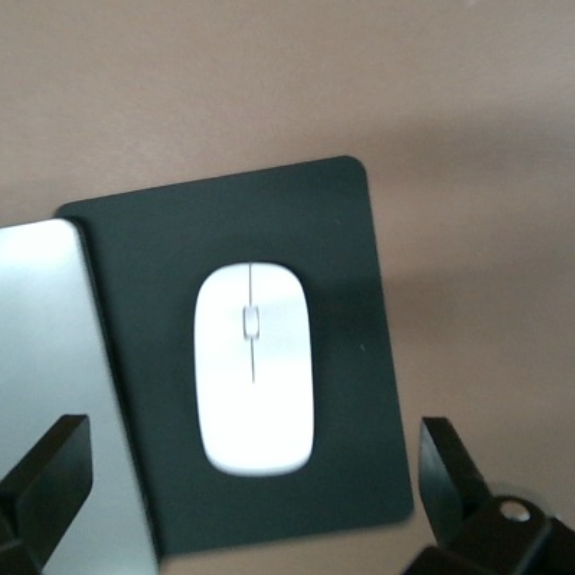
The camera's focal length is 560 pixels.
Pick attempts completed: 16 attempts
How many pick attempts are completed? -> 16 attempts have been completed.
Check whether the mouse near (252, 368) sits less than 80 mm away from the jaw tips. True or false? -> False
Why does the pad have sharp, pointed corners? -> It doesn't; the pad's visible corners are rounded.
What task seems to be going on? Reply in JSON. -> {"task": "possibly reaching for the computer mouse"}
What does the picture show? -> A white computer mouse sits on a dark mouse pad beside a silver, flat object on a tan surface, with black gripper fingers at the bottom edges.
